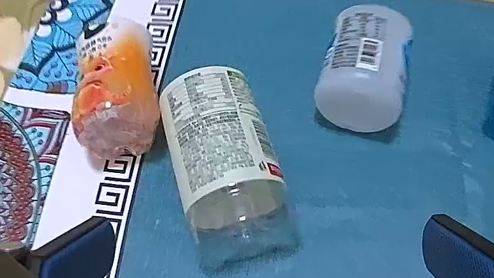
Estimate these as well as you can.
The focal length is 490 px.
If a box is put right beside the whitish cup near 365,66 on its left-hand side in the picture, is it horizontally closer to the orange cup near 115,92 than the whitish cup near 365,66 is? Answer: yes
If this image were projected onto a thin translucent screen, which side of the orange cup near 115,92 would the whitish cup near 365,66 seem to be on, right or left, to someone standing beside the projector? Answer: right
